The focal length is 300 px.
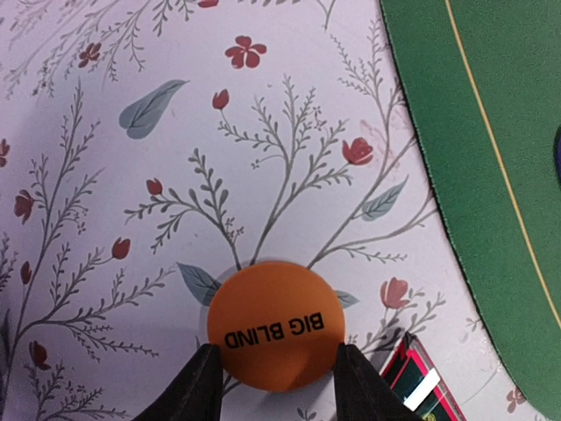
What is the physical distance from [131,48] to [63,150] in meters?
0.056

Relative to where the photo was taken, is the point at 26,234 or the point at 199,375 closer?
the point at 199,375

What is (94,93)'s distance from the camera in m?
0.112

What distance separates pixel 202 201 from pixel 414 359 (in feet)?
0.317

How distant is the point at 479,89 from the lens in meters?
0.103

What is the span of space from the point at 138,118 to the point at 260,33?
6.2 cm

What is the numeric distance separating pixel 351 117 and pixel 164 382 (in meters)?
0.126

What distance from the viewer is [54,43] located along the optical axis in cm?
11.8

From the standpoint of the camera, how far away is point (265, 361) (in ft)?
0.311

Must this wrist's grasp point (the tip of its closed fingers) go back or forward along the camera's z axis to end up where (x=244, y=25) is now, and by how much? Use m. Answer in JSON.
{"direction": "forward", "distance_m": 0.018}

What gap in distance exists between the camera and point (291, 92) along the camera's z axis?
0.353ft

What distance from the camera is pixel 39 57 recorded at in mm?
117

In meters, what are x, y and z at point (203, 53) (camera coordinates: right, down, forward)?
(-0.031, -0.064, 0.111)

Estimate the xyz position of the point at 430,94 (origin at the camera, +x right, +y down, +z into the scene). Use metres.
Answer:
(0.061, -0.045, 0.103)

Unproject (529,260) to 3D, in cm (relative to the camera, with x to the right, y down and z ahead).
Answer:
(10.7, 2.3, 9.5)

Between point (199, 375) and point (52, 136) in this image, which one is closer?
point (199, 375)

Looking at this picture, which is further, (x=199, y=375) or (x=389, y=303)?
(x=389, y=303)

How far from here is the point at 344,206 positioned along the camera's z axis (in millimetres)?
103

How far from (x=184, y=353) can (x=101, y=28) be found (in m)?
0.157

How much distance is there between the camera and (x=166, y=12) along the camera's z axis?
0.376 feet

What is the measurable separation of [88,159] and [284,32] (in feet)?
0.324

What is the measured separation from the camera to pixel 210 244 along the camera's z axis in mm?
103

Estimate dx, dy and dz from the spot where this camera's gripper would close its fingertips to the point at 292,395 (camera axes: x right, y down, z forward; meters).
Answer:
(0.005, 0.019, 0.003)

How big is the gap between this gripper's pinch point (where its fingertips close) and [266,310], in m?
0.018

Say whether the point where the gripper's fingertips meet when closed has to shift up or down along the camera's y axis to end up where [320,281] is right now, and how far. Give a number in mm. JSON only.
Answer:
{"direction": "up", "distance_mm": 26}
